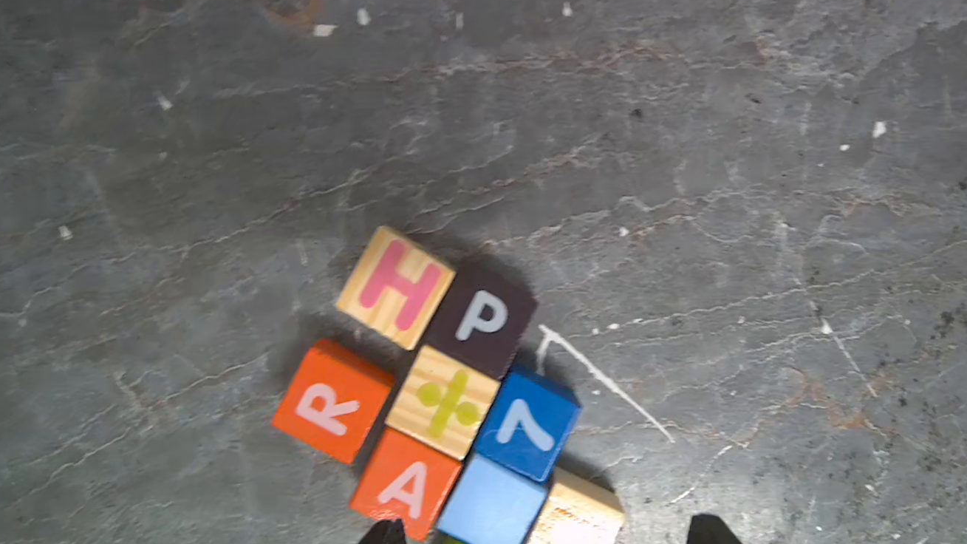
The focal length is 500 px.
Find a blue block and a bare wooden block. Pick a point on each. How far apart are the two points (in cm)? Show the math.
Blue block: pixel (496, 501), depth: about 17.8 cm
Bare wooden block: pixel (579, 519), depth: about 18.2 cm
Gap across the image: about 3.1 cm
Depth gap = 18.2 - 17.8 = 0.4 cm
Distance = sqrt(gap across the image^2 + depth gap^2) = sqrt(3.1^2 + 0.4^2) = 3.1 cm
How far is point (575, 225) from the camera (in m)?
0.189
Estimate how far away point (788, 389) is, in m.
0.203
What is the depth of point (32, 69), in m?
0.164
